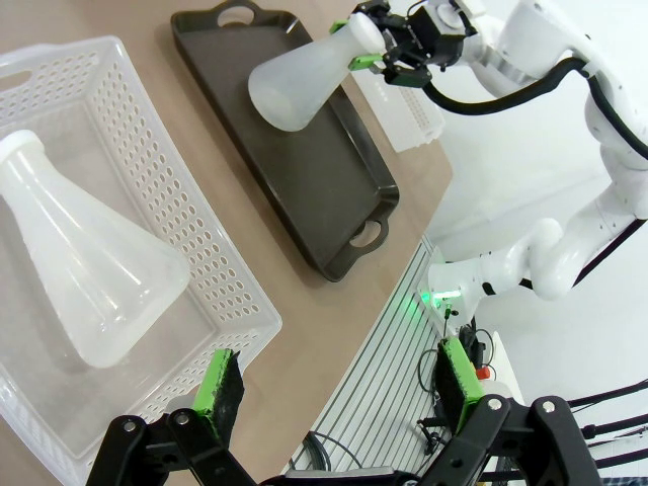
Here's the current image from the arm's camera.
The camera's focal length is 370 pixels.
**Question:** Estimate depth: pixel (572, 263). Give it in cm. Tell me briefly.
**Answer:** Its depth is about 72.1 centimeters.

**Question:** What's the camera depth reading for pixel (120, 334)? Give it in cm. Tell me briefly.
**Answer:** 19.2 centimeters, roughly.

**Question:** Between pixel (228, 415) and pixel (346, 161), how much farther out is the latter? Give it in cm. Tell me briefly.
**Answer:** 46.8 centimeters.

